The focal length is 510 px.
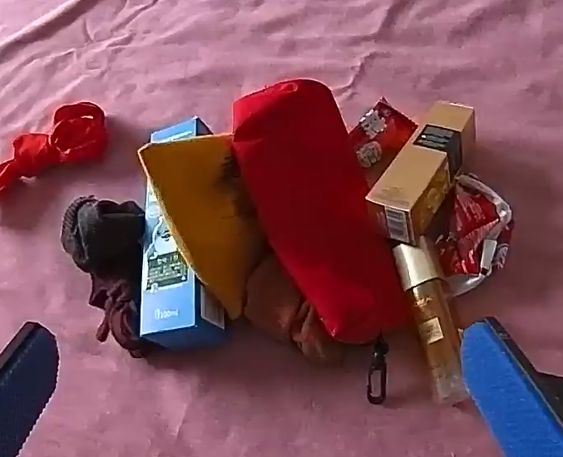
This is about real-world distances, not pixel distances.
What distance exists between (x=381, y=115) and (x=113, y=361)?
29.3 centimetres

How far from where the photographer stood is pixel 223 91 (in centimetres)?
47.4

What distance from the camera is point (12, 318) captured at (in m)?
0.395

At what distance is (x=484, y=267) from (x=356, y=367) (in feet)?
0.380

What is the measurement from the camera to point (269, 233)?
341 mm

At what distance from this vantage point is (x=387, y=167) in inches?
15.85

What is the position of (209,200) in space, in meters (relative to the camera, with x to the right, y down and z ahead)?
(-0.048, -0.019, 0.344)

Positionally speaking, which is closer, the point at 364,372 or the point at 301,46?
the point at 364,372

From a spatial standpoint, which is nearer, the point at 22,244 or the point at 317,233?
the point at 317,233

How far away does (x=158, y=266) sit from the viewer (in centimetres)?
35.1

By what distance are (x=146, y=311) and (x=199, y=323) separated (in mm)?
41

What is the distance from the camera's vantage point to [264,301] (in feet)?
1.136

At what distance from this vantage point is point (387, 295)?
0.345m

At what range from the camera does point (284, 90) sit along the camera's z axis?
1.209 feet

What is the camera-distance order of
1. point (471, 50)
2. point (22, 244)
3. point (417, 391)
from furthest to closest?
1. point (471, 50)
2. point (22, 244)
3. point (417, 391)

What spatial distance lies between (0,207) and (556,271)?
1.652ft

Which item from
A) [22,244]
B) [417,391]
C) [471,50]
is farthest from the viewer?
[471,50]

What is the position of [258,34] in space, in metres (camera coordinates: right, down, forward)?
(-0.023, -0.200, 0.501)

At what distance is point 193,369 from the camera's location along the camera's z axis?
361 mm

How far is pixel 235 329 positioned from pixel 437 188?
0.589ft

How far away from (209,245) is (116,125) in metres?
0.209

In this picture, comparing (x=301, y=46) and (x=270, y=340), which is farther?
(x=301, y=46)

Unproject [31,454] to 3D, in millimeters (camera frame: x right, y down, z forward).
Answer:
(-194, 183, 341)
